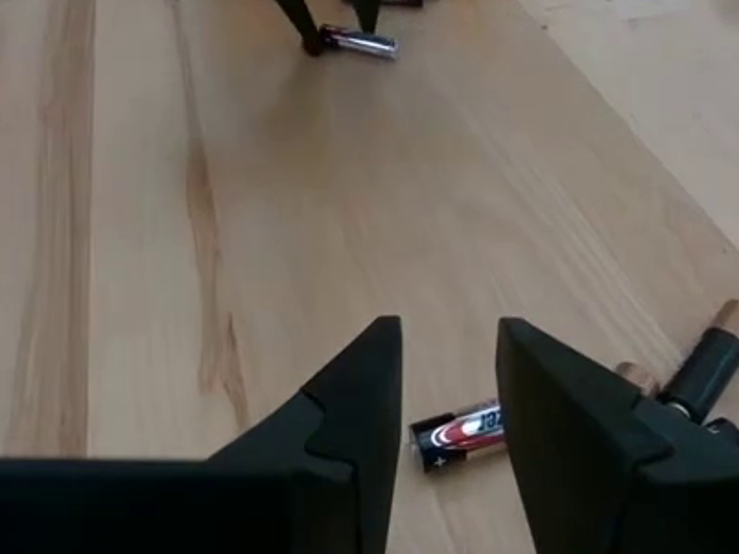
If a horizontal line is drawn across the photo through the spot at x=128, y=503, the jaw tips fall above it.
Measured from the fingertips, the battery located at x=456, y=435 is 2.7 in away.
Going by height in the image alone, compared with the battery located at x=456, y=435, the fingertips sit higher.
